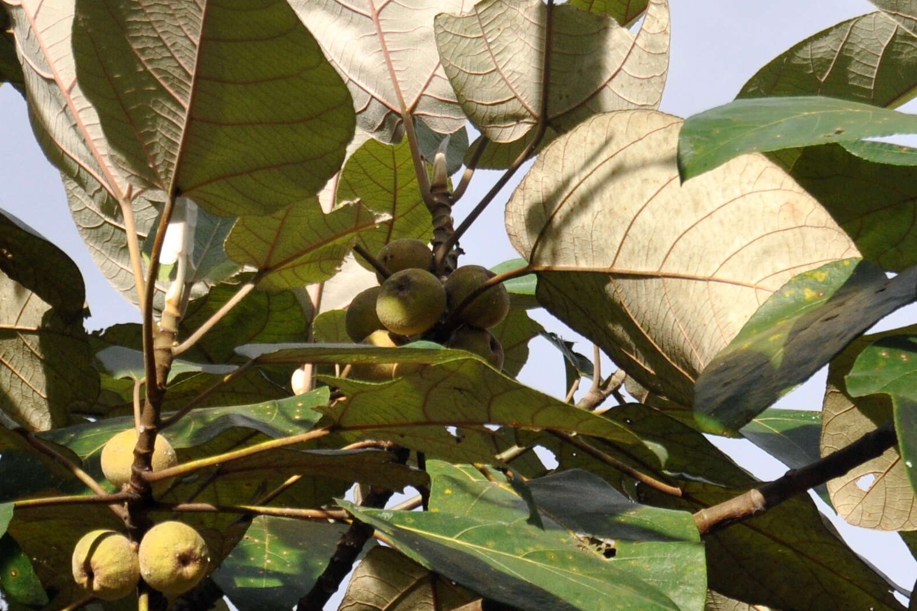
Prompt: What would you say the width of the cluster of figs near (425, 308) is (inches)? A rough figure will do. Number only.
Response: 3

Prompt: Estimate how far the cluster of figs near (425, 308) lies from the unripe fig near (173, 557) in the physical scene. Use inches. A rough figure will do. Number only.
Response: 8

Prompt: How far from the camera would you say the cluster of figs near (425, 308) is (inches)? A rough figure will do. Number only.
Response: 38

